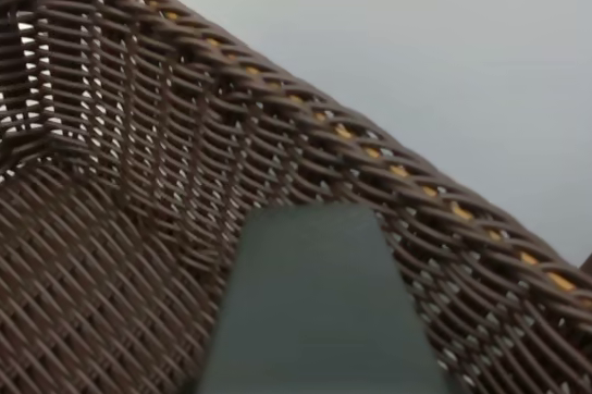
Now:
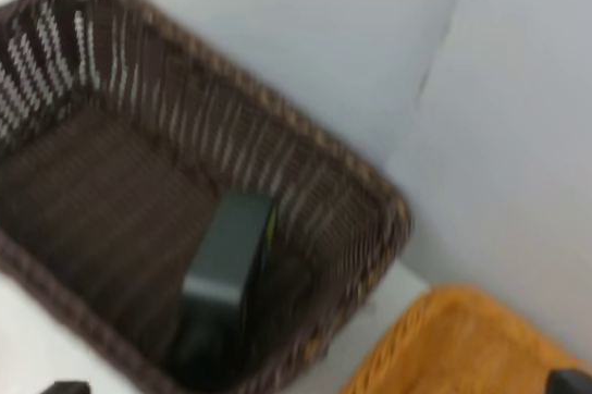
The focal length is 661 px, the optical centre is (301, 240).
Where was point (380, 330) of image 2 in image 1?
out of view
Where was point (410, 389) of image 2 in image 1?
out of view
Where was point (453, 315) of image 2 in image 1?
out of view
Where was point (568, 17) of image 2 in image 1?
out of view
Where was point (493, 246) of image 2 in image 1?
out of view
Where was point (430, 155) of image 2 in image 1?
out of view
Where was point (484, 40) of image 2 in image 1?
out of view
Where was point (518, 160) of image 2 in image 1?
out of view
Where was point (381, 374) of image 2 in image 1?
out of view
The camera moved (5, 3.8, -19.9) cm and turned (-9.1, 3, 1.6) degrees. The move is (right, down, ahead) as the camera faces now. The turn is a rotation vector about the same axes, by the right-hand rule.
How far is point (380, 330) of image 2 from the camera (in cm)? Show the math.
In image 1: out of view, so can't triangulate
Estimated depth ≈ 47.2 cm
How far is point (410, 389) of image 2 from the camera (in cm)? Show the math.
In image 1: out of view, so can't triangulate
Estimated depth ≈ 47.8 cm
